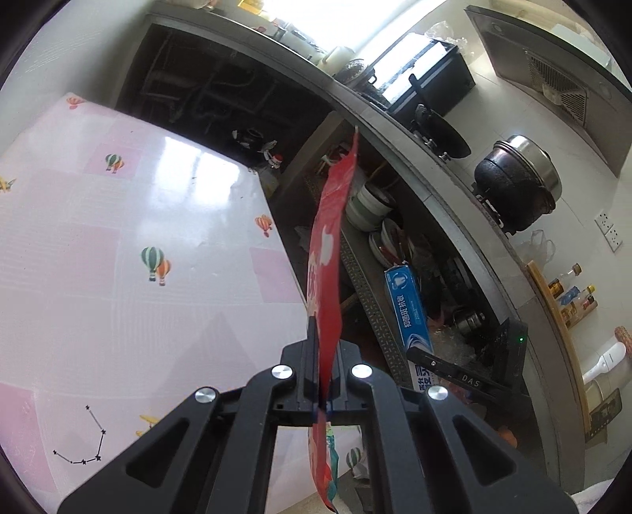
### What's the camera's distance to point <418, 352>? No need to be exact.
243mm from the camera.

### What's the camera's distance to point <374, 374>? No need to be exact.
78mm from the camera.

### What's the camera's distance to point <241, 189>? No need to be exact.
460mm from the camera.

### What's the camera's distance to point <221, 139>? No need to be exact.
1185mm from the camera.

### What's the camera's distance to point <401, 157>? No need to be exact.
641mm from the camera.

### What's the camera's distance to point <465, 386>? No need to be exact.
196mm from the camera.

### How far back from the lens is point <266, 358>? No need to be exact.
It's roughly 279mm from the lens.

